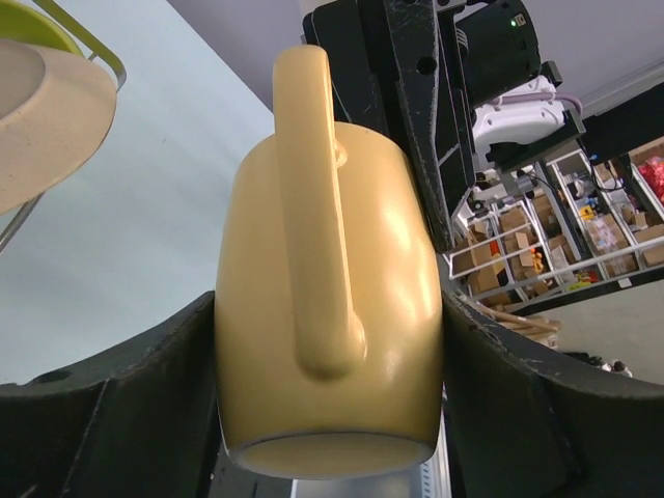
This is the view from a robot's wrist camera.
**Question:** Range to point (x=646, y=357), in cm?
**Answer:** 350.2

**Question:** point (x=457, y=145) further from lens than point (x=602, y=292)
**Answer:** No

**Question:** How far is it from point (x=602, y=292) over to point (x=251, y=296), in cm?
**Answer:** 443.6

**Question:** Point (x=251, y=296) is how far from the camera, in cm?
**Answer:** 10.1

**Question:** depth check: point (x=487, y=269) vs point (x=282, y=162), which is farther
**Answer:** point (x=487, y=269)

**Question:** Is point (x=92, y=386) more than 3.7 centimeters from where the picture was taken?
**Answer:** Yes

